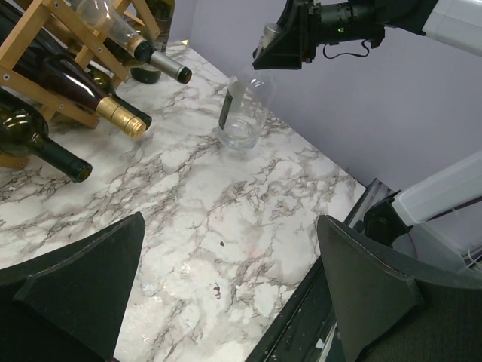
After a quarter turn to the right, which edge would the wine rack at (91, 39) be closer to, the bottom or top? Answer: top
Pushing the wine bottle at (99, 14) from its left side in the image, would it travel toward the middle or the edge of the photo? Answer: the middle
